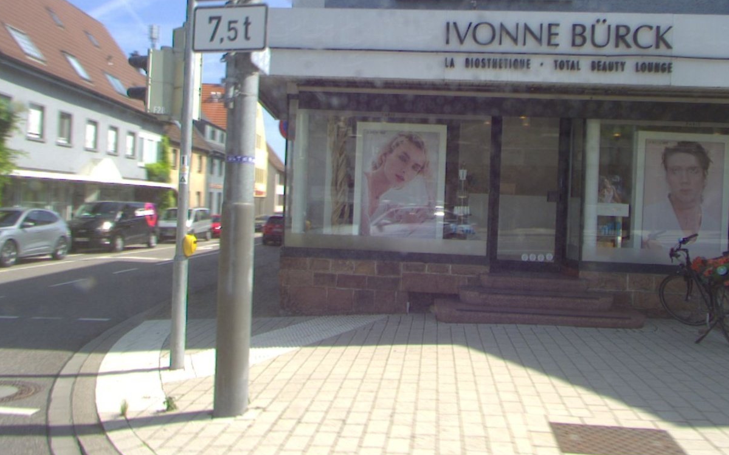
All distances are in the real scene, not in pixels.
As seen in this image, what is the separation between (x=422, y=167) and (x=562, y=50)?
2.72m

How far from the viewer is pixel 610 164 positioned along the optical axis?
1239cm

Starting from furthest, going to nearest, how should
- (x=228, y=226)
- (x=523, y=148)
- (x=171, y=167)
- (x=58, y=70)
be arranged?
(x=171, y=167) → (x=228, y=226) → (x=58, y=70) → (x=523, y=148)

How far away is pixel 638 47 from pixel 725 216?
9.93 feet

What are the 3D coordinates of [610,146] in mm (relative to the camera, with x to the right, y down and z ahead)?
(5204, -1662, 12379)

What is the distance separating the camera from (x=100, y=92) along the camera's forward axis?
27.3m

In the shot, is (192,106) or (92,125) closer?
(192,106)

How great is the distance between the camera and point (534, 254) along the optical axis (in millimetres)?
10396

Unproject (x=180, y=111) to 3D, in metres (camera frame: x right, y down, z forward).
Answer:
(-1.92, -1.18, 6.28)

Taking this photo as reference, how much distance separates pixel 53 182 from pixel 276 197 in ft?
142

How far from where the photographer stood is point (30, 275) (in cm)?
1415

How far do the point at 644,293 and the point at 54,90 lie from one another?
24.0 m

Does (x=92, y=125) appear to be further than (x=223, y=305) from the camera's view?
Yes

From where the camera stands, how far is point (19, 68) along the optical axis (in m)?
21.9

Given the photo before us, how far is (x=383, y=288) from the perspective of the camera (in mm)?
8442

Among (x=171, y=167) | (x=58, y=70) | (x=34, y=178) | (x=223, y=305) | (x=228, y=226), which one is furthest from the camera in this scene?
(x=171, y=167)

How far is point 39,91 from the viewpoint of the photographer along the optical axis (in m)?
23.5

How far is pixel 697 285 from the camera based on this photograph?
647 centimetres

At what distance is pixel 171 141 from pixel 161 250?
14.7m

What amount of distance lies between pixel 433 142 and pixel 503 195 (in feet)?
7.34

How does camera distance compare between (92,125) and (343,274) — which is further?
(92,125)

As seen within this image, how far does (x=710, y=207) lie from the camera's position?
825 cm

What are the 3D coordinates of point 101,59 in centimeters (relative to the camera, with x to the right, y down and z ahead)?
(-1321, -817, 3015)
